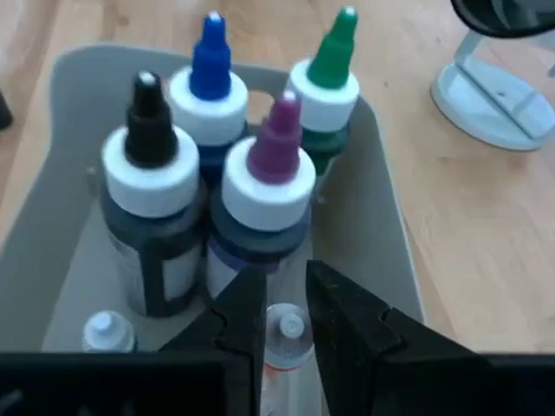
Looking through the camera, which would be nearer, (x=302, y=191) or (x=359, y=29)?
(x=302, y=191)

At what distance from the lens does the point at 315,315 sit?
3.67 inches

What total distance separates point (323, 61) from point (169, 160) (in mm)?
66

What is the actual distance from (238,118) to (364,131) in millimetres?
66

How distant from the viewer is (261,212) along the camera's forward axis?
0.354ft

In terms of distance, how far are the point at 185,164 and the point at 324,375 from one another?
66 millimetres

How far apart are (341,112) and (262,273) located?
7.4 centimetres

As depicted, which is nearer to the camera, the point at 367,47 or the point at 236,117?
the point at 236,117

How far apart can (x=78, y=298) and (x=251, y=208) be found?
11.6 centimetres

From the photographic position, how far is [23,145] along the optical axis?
21.7 centimetres

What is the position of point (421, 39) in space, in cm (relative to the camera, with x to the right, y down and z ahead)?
(14.5, -17.1, 39.3)

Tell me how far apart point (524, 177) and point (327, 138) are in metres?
0.22

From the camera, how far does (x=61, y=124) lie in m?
0.16

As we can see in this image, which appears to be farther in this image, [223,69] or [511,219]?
[511,219]

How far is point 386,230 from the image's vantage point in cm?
14.3

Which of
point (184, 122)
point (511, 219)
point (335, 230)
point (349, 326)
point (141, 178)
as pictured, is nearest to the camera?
point (349, 326)

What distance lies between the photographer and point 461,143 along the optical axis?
303mm

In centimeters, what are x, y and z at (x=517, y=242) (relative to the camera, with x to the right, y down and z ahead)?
(15.3, 2.3, 25.3)

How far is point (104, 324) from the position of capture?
123 millimetres

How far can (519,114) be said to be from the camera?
31.7 cm

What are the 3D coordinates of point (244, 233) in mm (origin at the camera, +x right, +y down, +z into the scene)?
(-10, 8, 116)

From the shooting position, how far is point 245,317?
71 mm

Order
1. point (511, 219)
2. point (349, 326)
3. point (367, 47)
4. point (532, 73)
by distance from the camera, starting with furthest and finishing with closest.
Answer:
point (532, 73), point (367, 47), point (511, 219), point (349, 326)
